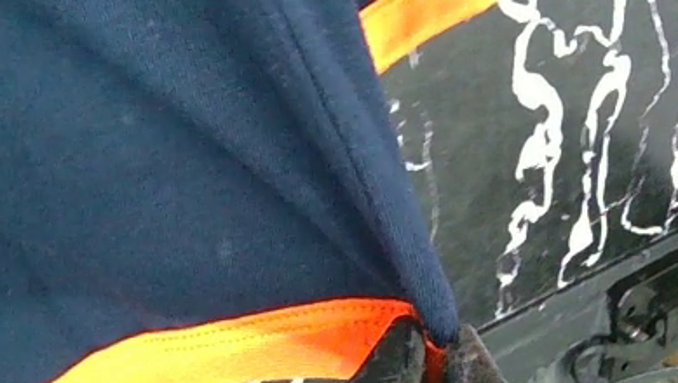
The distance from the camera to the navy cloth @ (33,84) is 8 inches.
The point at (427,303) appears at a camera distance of 6 inches.
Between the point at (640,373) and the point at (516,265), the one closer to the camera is the point at (516,265).
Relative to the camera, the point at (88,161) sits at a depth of 8 inches.
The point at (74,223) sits 8 inches from the camera.
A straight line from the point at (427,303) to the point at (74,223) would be 4 inches long.
